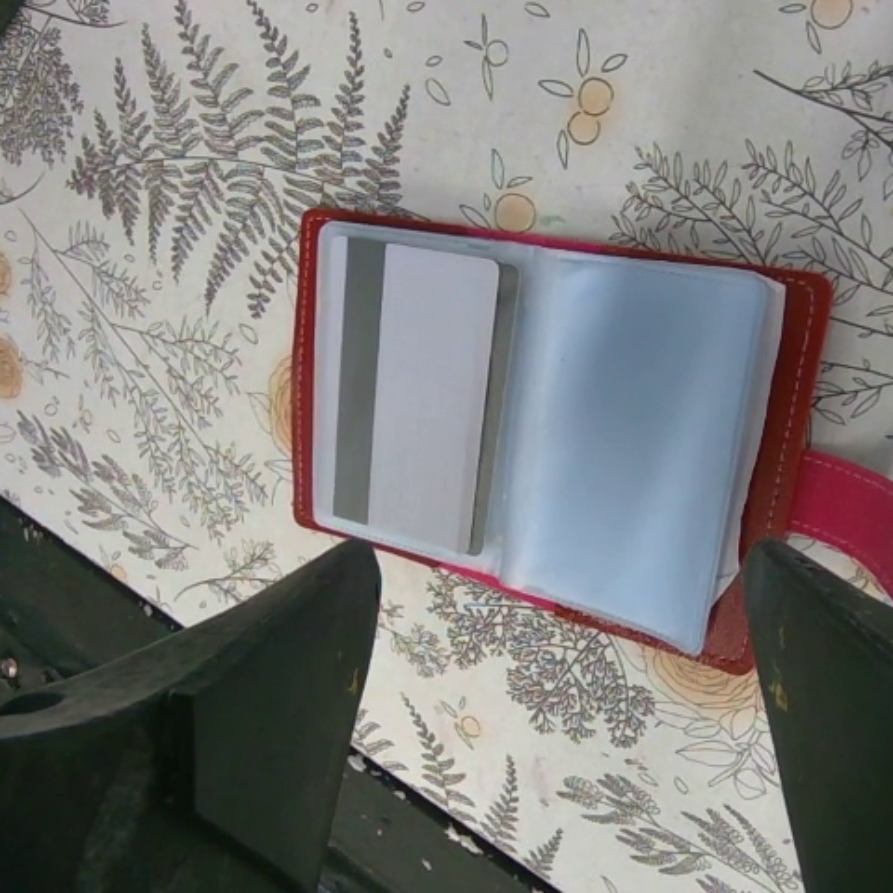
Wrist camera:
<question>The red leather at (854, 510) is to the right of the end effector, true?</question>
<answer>Yep.</answer>
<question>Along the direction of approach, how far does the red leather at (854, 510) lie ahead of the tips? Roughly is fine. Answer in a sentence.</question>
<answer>Looking down the gripper's axis, the fingertips are behind the red leather at (854, 510) by 3 centimetres.</answer>
